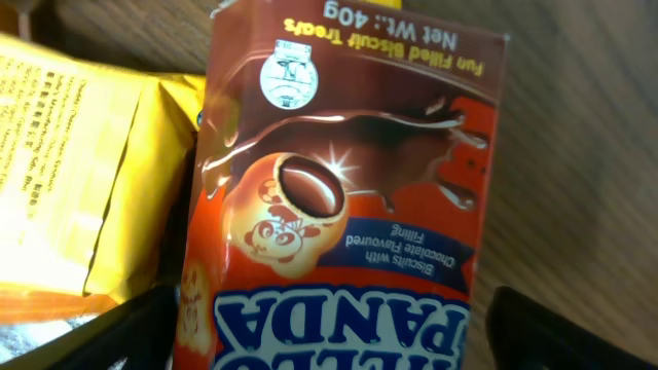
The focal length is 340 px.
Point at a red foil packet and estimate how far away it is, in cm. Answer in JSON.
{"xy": [348, 134], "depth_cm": 6.8}
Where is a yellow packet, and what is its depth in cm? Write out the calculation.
Pixel: (97, 126)
Edge pixels: (56, 291), (101, 66)
Apparent size = √((101 - 56)² + (291 - 66)²) = 229 px
Actual size ≈ 5.4 cm
Depth = focal length × actual size / apparent size = 340 × 5.4 / 229 = 8.0 cm
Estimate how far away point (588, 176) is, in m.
0.131
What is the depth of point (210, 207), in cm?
7.0
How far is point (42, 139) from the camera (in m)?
0.076
